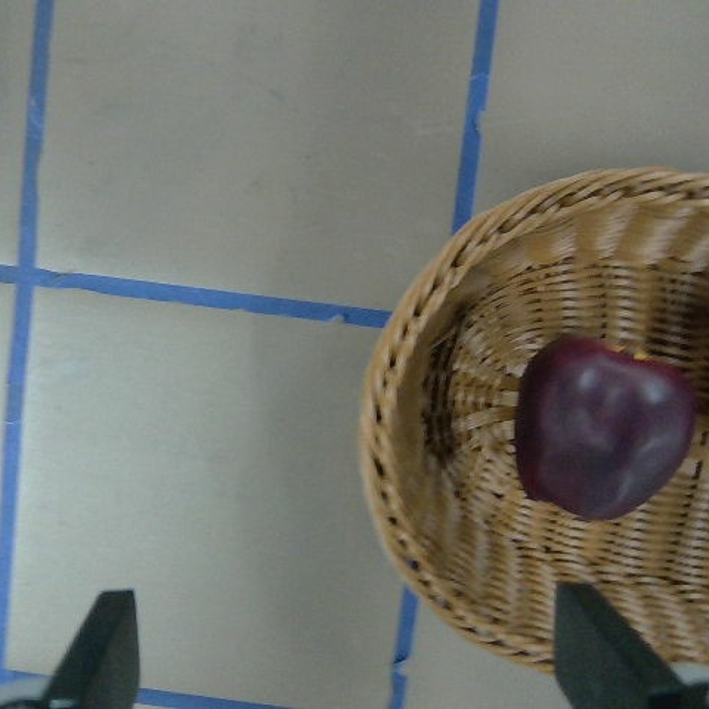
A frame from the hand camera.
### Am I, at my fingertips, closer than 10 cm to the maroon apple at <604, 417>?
no

